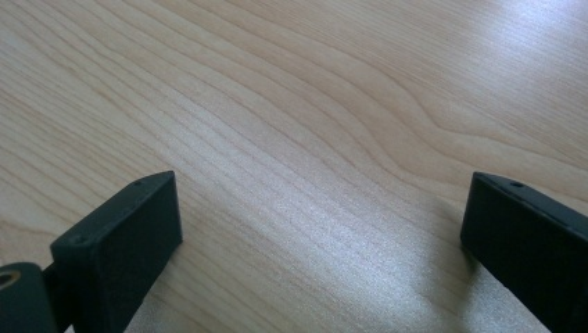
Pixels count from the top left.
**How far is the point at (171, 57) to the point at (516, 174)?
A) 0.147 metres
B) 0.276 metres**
A

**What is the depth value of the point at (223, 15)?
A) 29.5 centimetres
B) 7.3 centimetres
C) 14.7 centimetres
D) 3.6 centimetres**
C

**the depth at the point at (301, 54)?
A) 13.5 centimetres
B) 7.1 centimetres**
A

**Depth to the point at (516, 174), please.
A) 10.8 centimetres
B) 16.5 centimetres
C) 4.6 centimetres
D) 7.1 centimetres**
A

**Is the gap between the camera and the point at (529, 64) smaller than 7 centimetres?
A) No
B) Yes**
A

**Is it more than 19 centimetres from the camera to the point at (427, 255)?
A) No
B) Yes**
A

